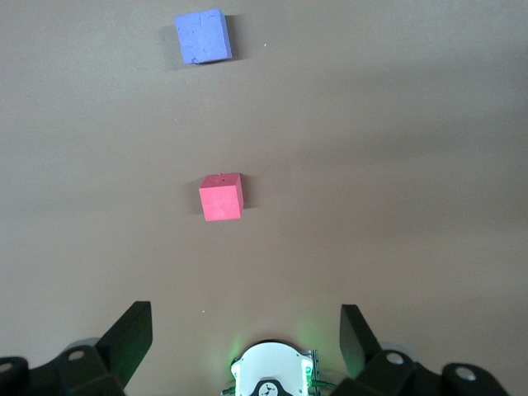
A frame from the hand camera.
forward distance from the gripper tips along the gripper's pointing direction to the pinkish-red block (inches): 13.8
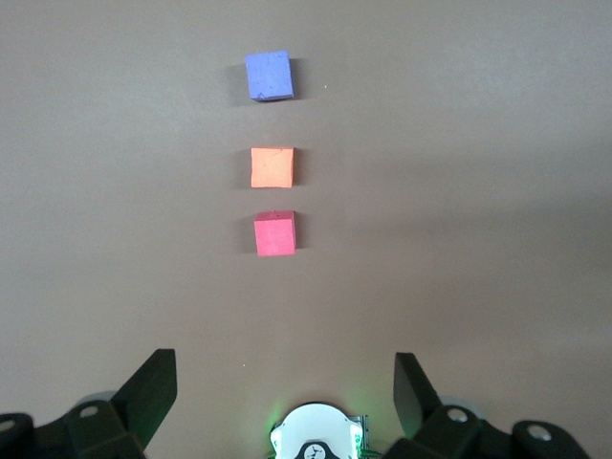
forward distance from the gripper tips along the gripper's pointing direction to the orange block (inches): 16.2
